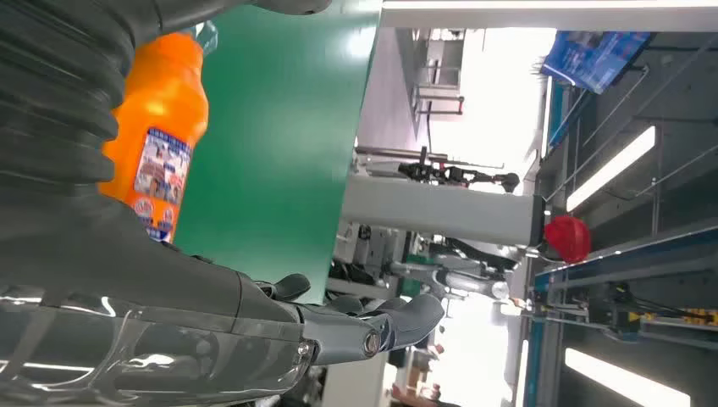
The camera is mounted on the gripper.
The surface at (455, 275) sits 185.5 cm from the camera.
